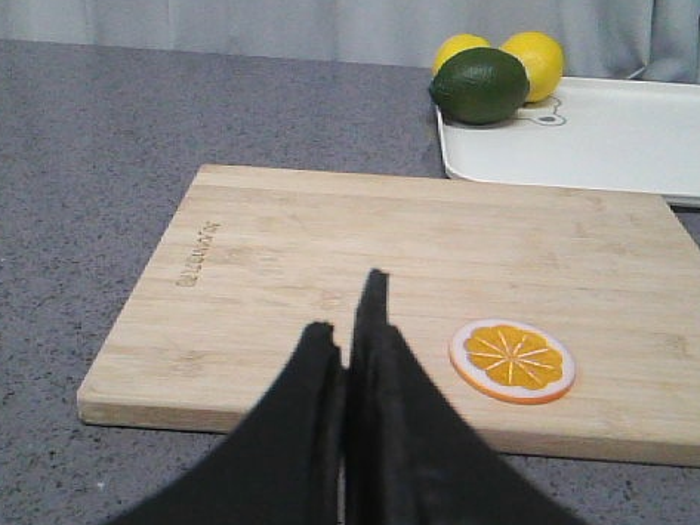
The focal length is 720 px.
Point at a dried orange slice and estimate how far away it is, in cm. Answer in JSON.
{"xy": [508, 358], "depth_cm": 34.6}
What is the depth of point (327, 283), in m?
0.399
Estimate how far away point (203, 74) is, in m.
0.754
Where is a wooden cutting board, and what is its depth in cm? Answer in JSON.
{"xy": [267, 252], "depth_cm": 42.4}
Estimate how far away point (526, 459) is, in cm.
31.7
